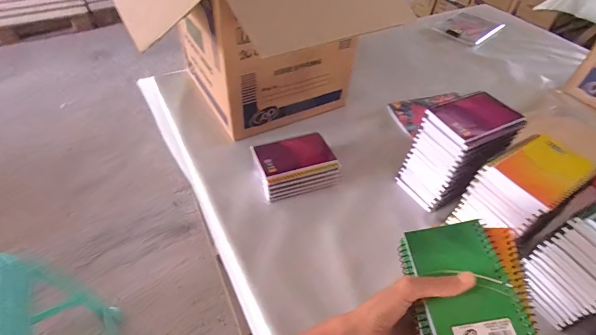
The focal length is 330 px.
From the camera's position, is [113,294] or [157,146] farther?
[157,146]

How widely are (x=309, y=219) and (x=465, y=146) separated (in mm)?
257

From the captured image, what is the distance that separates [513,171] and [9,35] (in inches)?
85.91

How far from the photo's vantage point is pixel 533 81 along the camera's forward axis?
2.638 ft

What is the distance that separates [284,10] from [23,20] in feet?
6.462

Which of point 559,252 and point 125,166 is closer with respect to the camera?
point 559,252

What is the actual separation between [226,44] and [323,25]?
0.165 metres

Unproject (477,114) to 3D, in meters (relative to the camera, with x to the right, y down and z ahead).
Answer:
(0.269, -0.079, 0.502)

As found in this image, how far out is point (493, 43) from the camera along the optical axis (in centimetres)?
102.4

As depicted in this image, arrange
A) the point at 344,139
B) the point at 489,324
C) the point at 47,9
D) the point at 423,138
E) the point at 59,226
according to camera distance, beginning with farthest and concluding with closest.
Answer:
the point at 47,9 > the point at 59,226 > the point at 344,139 > the point at 423,138 > the point at 489,324

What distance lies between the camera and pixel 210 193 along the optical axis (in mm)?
569

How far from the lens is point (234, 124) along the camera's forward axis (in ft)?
2.093

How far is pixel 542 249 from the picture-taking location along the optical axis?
44.4cm

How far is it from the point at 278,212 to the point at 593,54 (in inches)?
31.01

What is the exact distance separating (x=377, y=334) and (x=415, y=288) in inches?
2.18

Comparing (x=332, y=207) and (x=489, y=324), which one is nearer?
(x=489, y=324)

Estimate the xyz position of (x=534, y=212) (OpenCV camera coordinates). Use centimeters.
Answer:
(29.5, 5.6, 41.7)

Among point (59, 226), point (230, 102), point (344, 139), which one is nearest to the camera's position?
point (230, 102)

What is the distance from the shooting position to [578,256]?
40.7cm

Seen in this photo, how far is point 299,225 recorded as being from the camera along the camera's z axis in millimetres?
536

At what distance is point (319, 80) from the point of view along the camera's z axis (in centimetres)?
66.3

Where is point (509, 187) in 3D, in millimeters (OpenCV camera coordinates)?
(274, 26, 434)

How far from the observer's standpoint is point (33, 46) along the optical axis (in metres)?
1.789
